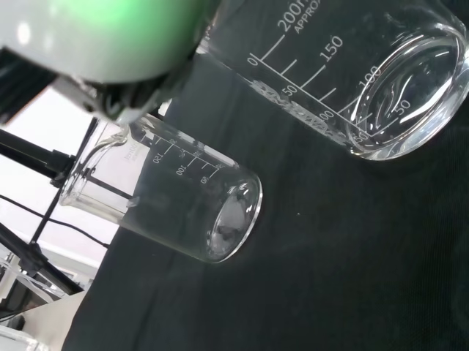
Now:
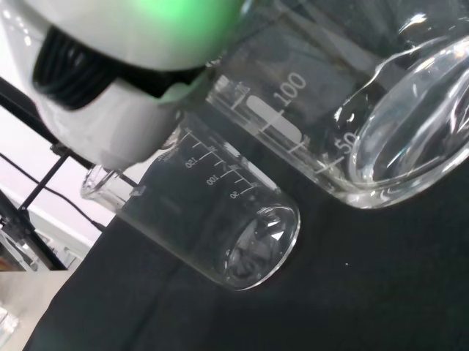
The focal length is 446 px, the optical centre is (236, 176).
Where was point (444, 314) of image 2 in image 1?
[368, 232]
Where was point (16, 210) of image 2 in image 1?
[27, 245]
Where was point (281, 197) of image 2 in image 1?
[241, 172]
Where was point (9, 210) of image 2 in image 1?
[20, 246]
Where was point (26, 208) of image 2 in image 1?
[36, 242]
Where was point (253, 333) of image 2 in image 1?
[235, 292]
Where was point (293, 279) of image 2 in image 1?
[261, 240]
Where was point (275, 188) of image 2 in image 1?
[234, 164]
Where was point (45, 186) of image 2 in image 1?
[50, 218]
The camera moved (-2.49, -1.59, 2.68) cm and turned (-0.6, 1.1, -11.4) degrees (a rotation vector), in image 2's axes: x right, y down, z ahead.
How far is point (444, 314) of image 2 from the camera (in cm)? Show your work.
Same point in image 1: (368, 232)
Lens distortion: small
Corrected for the turn = (368, 232) rotated by (0.6, -1.1, 11.4) degrees = (346, 251)
Parallax in x = 346 − 444 = -98 px
Pixels from centre = 346 − 236 = 110 px
Depth = (focal length × move right − pixels from centre × move ahead) ÷ parallax = (446 × (-2.49) − 110 × 2.68) ÷ (-98) = (-1110.54 − 294.8) ÷ (-98) = -1405.34 ÷ (-98) = 14.3 cm
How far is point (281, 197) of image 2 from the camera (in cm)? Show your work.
Same point in image 1: (241, 172)
Lens distortion: small
Corrected for the turn = (241, 172) rotated by (0.6, -1.1, 11.4) degrees = (234, 168)
Parallax in x = 234 − 281 = -47 px
Pixels from centre = 234 − 236 = -2 px
Depth = (focal length × move right − pixels from centre × move ahead) ÷ parallax = (446 × (-2.49) − (-2) × 2.68) ÷ (-47) = (-1110.54 − (-5.36)) ÷ (-47) = -1105.18 ÷ (-47) = 23.5 cm
